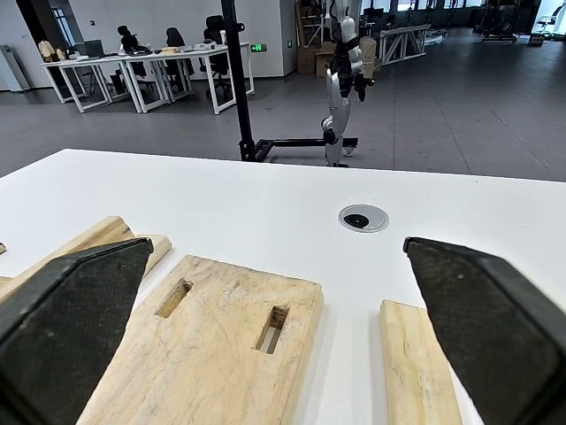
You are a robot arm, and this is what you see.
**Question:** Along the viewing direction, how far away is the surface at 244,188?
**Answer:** 413 millimetres

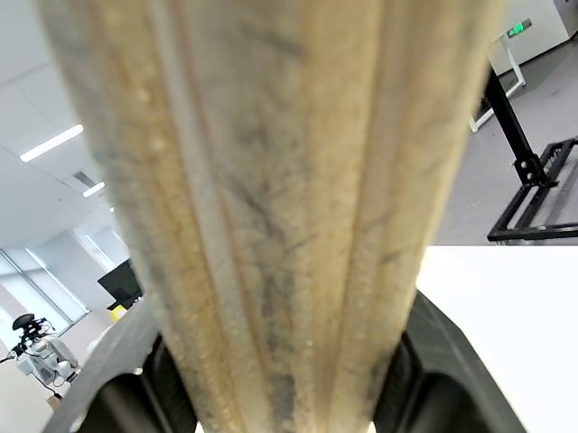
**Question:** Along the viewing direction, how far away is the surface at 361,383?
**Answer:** 61 millimetres

